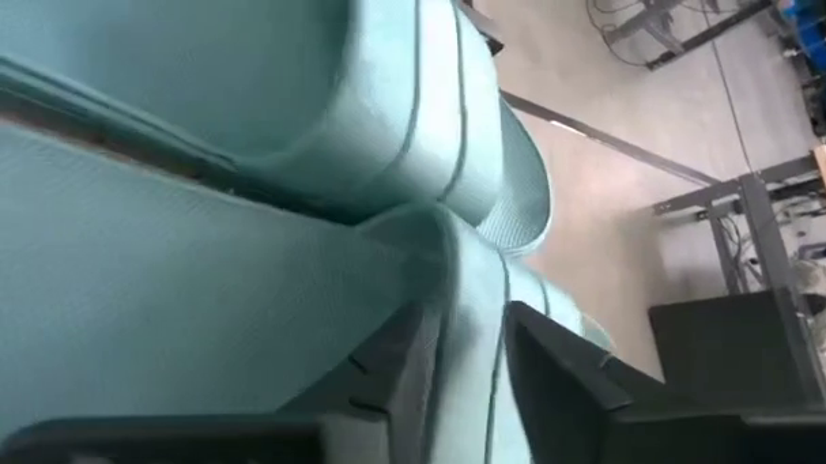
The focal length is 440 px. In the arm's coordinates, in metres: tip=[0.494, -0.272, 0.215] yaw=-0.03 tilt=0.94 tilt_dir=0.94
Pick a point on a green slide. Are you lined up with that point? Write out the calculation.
Green slide: pixel (463, 327)
Where the gripper would land if lowered vertically: (475, 317)
Offset right in the image ≈ -0.006 m
Offset up in the image ≈ -0.003 m
Image right, in the arm's axes = (cos(yaw), sin(yaw)) = (cos(-0.03), sin(-0.03)) = (1.000, -0.030)
Image up, in the arm's axes = (-sin(yaw), cos(yaw)) = (0.030, 1.000)
Move = offset right · image right + offset up · image up = -0.006 · (1.000, -0.030) + (-0.003) · (0.030, 1.000) = (-0.006, -0.003) m
Goal = tip + move = (0.494, -0.272) + (-0.006, -0.003) = (0.488, -0.275) m
Length of the move = √((-0.006)² + (-0.003)²) = 0.007 m
Lined up (within 0.02 m)? 0.007 < 0.02, so yes
